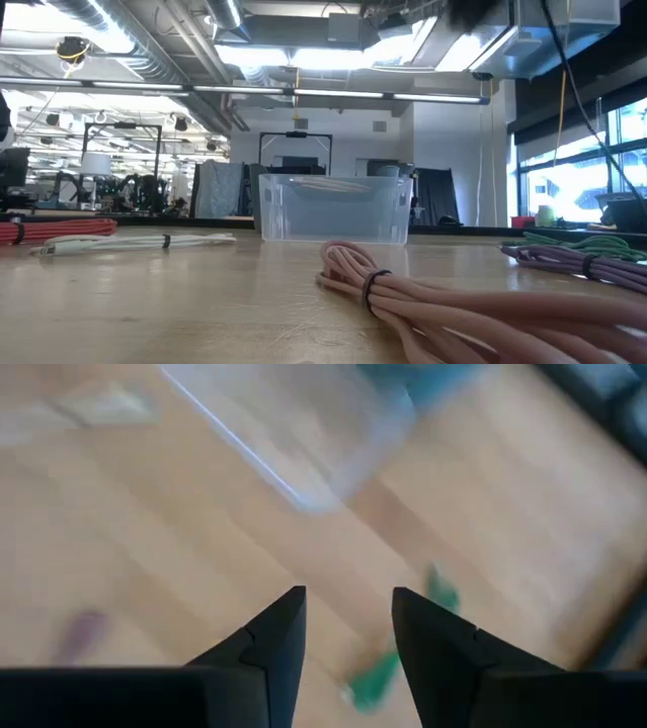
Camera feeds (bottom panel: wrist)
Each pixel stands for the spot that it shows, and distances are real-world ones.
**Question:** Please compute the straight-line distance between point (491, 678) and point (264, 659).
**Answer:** ~4.1 cm

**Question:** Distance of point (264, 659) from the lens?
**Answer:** ~6.1 cm

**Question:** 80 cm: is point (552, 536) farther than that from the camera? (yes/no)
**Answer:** no

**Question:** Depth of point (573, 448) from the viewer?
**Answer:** ~39.7 cm

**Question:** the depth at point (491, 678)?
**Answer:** ~5.7 cm

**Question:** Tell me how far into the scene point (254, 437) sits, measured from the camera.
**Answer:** ~36.0 cm

